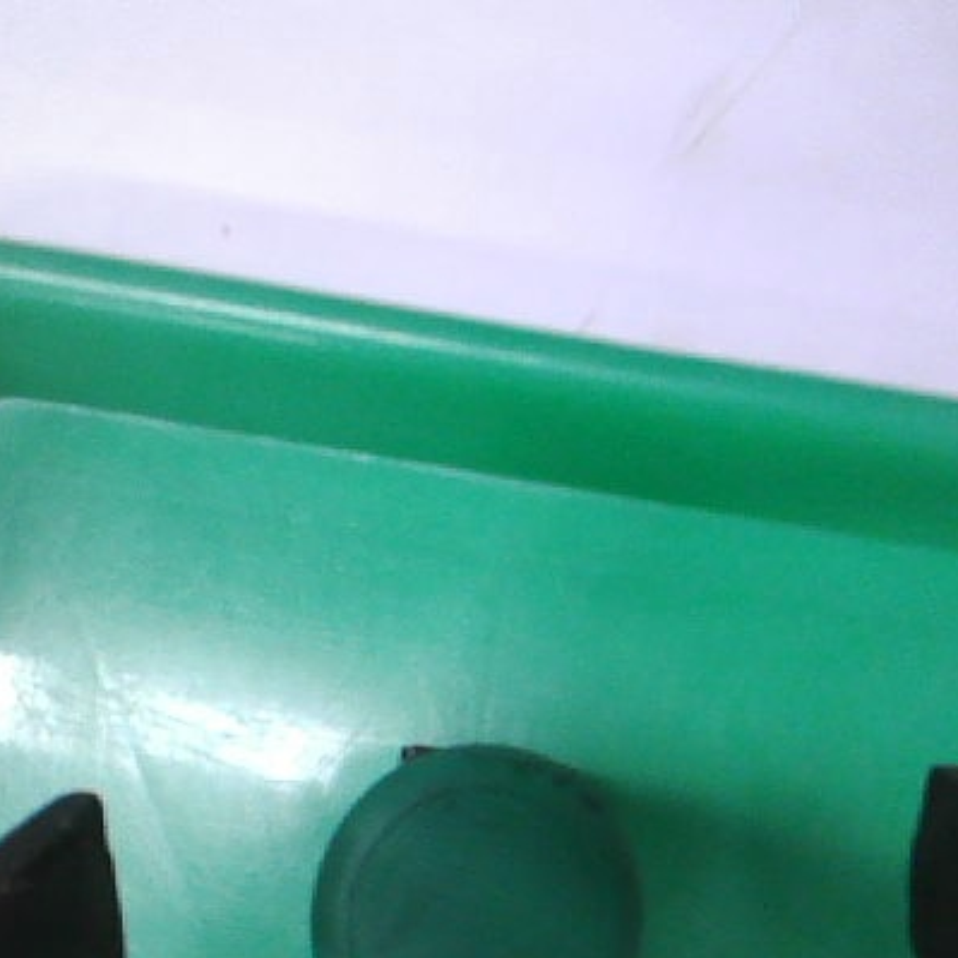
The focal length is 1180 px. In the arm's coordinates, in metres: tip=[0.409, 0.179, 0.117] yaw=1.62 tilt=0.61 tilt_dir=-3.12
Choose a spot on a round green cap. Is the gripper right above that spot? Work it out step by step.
Round green cap: pixel (479, 918)
Where the gripper would land: (530, 869)
Gap right in the image ~ -0.006 m
Gap up in the image ~ -0.006 m
Image right, in the arm's axes = (cos(yaw), sin(yaw)) = (cos(1.62), sin(1.62)) = (-0.049, 0.999)
Image up, in the arm's axes = (-sin(yaw), cos(yaw)) = (-0.999, -0.049)
Move = gap right * image right + gap up * image up = -0.006 * (-0.049, 0.999) + (-0.006) * (-0.999, -0.049) = (0.006, -0.006) m
Target = tip + move = (0.409, 0.179) + (0.006, -0.006) = (0.415, 0.173) m
Length of the move = sqrt(0.006**2 + (-0.006)**2) = 0.008 m
Lined up (within 0.02 m)? 0.008 < 0.02, so yes
